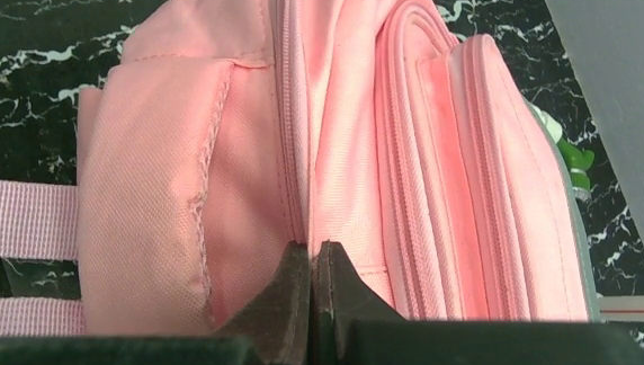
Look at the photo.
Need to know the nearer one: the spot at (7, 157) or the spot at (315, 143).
The spot at (315, 143)
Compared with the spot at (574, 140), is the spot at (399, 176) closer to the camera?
Yes
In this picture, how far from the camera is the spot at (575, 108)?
0.662 m
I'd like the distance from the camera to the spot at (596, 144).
0.665 m
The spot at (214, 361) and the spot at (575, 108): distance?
0.731 m
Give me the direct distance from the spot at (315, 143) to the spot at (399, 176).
0.032 m
